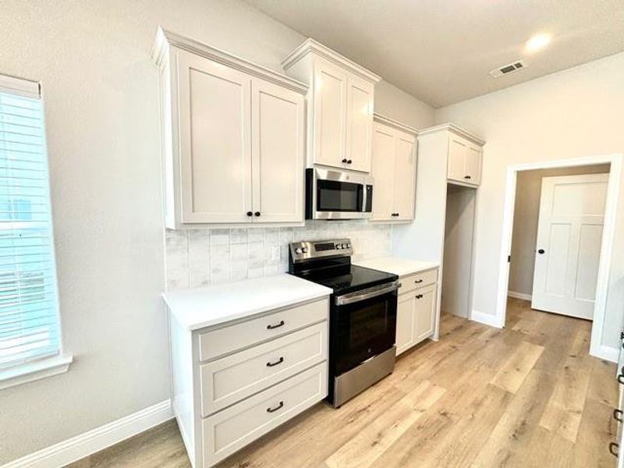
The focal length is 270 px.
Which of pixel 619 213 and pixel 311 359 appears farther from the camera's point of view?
pixel 619 213

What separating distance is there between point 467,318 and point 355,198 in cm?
271

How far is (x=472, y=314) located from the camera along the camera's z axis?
3729 mm

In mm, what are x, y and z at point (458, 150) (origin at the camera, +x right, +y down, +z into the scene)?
(1708, -970, 3107)

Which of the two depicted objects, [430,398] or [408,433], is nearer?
[408,433]

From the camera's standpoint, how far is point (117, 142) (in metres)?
1.61

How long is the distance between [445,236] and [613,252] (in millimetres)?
1722

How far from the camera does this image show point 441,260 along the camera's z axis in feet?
9.91

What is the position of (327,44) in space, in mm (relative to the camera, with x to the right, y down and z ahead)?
(144, -1804, 2527)

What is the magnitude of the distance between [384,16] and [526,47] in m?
1.51

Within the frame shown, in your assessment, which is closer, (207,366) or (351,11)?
(207,366)

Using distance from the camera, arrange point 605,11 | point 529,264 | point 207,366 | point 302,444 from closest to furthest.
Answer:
point 207,366 → point 302,444 → point 605,11 → point 529,264

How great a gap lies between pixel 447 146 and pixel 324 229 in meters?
1.67

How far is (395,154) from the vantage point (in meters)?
2.89

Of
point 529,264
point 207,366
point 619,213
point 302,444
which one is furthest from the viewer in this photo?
point 529,264

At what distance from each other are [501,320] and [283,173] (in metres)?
3.48

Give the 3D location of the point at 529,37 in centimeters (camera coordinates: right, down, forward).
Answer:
(192, -174, 236)

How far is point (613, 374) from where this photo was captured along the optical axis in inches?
97.9

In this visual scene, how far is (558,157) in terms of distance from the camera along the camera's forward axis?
9.93 feet

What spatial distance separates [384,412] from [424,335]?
46.3 inches

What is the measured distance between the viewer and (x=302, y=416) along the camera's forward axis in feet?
6.40

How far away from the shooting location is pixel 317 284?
2061 millimetres

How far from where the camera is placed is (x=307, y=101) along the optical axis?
2.04m
